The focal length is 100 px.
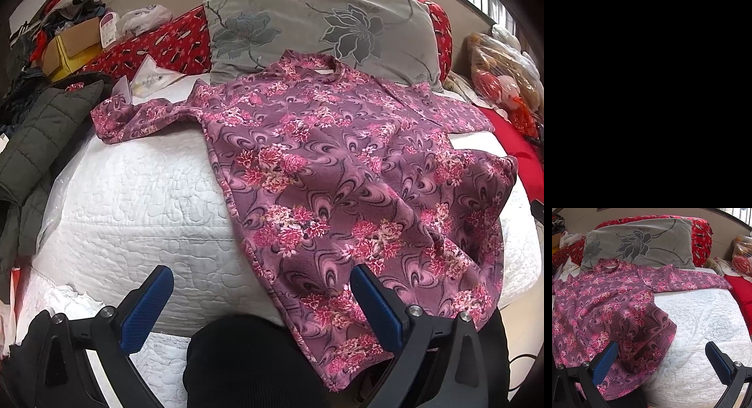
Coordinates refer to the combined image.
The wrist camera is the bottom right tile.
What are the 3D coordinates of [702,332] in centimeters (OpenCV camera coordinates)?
(12.3, 5.8, 22.7)

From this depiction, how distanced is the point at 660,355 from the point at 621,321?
9.8 cm

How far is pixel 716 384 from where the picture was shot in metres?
0.143

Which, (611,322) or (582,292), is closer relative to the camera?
(611,322)

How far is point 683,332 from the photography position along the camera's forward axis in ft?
0.756

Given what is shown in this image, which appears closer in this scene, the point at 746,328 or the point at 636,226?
the point at 746,328

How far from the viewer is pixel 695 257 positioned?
525 mm

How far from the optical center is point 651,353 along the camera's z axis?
19.4cm

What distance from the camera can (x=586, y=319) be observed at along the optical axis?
0.242 meters

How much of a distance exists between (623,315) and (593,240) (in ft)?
1.740

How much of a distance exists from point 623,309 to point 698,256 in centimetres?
55.7

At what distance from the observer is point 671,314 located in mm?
268

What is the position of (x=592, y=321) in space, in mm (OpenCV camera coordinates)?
(-148, 32, 228)

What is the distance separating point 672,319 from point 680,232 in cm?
41.3

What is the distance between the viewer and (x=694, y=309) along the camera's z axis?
277mm

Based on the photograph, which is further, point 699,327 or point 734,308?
point 734,308

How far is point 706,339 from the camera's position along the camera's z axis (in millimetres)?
213
